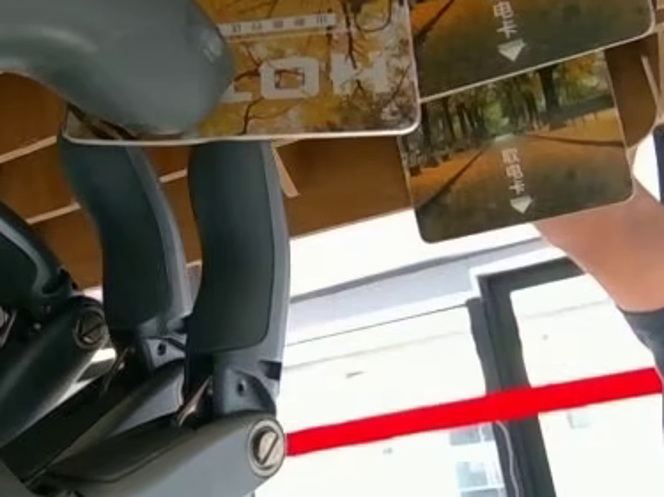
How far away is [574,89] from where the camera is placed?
0.147m

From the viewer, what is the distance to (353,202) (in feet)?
0.548

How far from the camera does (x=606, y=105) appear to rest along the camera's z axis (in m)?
0.146

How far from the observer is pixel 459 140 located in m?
0.155
